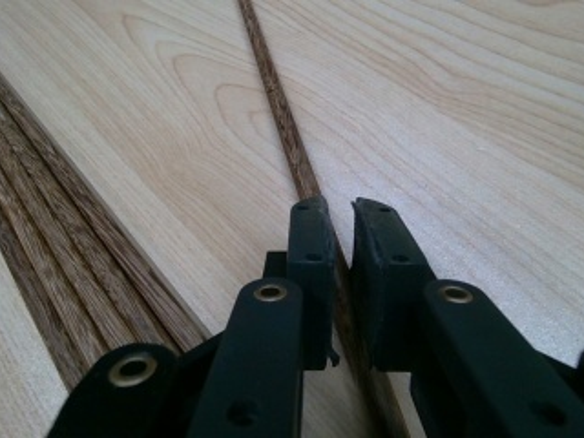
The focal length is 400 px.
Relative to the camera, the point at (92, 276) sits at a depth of 12.4 cm.
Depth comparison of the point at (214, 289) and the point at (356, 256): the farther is the point at (214, 289).
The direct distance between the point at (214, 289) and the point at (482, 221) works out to 8.2 cm.
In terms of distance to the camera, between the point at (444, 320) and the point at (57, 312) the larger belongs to the point at (57, 312).
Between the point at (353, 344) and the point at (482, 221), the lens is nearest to the point at (353, 344).
